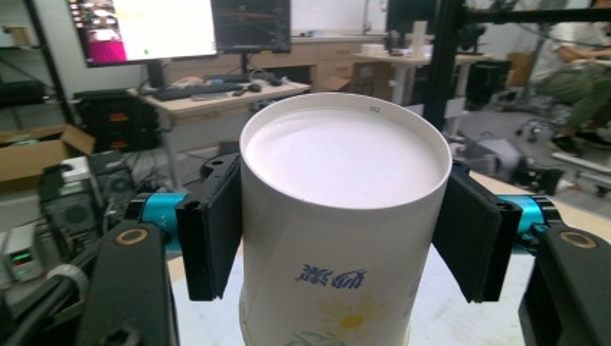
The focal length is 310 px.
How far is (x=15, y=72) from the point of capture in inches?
86.54

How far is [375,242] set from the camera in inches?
2.97

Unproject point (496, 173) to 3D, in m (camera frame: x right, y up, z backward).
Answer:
(1.148, -0.006, -1.871)

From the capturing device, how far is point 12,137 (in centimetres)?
205.4

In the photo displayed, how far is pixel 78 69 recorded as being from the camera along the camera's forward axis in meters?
2.32

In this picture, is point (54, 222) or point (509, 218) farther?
point (54, 222)

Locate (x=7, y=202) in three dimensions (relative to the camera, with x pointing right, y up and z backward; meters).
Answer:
(-1.748, -0.175, -1.824)

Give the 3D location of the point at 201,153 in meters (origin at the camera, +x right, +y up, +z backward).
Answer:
(-0.844, 0.155, -2.524)

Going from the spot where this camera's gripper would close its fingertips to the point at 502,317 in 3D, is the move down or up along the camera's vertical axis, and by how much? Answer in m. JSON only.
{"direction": "down", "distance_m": 0.170}

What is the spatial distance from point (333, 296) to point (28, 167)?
2435 millimetres

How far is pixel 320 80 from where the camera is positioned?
116.00 inches

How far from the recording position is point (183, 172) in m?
2.21

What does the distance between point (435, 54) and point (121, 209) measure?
161.0cm

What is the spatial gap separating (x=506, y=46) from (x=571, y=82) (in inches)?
96.06

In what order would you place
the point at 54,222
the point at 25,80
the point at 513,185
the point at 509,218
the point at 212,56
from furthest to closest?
the point at 25,80
the point at 513,185
the point at 212,56
the point at 54,222
the point at 509,218

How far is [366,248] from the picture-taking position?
76 millimetres

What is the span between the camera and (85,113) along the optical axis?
7.552ft

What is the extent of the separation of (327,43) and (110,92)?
1847 millimetres

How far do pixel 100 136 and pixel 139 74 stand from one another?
0.59 m

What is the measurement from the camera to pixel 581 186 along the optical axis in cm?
196.7

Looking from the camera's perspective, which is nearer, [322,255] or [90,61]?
[322,255]

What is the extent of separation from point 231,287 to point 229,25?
1618 mm

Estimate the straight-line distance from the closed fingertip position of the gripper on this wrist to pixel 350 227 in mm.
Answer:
41

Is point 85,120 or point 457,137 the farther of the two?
point 457,137

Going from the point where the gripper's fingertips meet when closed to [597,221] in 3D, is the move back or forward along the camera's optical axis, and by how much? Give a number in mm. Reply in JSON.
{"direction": "forward", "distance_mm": 466}

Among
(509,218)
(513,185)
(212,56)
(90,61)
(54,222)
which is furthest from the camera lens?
(513,185)

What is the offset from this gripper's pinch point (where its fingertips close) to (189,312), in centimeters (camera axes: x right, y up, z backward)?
(-15.4, -16.6, -27.4)
